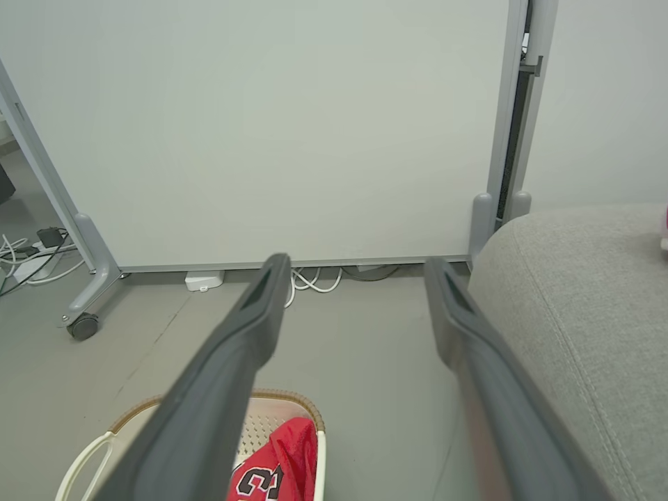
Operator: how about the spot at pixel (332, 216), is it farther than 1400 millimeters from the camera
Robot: No.
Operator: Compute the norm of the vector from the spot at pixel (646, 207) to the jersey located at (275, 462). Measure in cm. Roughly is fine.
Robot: Roughly 58 centimeters.
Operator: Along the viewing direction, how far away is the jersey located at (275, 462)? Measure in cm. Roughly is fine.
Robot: Roughly 45 centimeters.
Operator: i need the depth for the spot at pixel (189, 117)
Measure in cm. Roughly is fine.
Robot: Roughly 68 centimeters.
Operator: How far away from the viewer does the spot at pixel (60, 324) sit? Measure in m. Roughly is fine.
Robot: Roughly 0.88 meters.
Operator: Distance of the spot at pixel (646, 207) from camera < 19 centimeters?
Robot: No.
